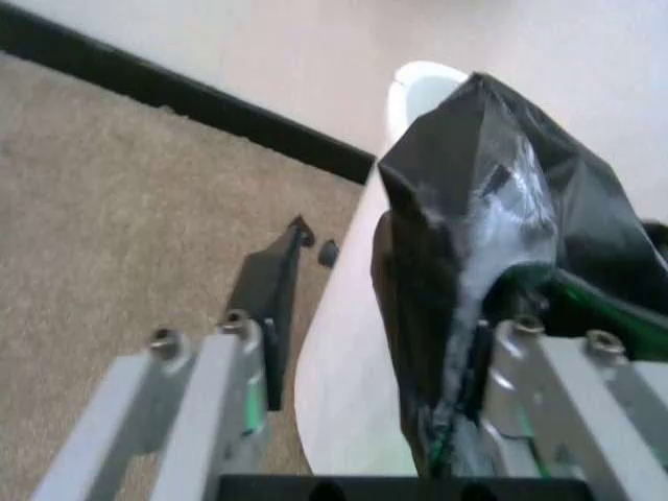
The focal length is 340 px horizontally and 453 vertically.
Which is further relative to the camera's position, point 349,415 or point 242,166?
point 242,166

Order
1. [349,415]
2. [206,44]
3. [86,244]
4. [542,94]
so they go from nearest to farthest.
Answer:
[349,415]
[86,244]
[206,44]
[542,94]

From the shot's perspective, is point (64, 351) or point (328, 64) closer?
point (64, 351)

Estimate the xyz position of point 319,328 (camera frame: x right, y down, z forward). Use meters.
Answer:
(-0.013, 0.053, 0.315)

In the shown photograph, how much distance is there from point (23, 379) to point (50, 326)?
0.137 feet

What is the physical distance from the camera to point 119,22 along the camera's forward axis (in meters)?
0.45

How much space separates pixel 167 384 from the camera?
0.08 metres

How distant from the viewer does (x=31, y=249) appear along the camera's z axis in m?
0.33

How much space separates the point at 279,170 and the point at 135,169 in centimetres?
21.4

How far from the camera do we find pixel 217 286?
412 millimetres

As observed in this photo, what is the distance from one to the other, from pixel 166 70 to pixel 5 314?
31.7 centimetres

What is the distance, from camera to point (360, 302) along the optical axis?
24.6cm

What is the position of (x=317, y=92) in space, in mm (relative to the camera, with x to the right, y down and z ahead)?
(-27, -193, 542)

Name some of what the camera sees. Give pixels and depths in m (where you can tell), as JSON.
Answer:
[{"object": "bin wall", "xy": [344, 364], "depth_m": 0.270}, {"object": "bag", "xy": [502, 209]}]

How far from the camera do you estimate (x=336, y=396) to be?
28.6 centimetres

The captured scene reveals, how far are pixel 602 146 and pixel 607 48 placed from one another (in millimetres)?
173

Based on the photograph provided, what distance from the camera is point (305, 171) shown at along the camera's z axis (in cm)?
59.8

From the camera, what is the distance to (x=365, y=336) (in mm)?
244
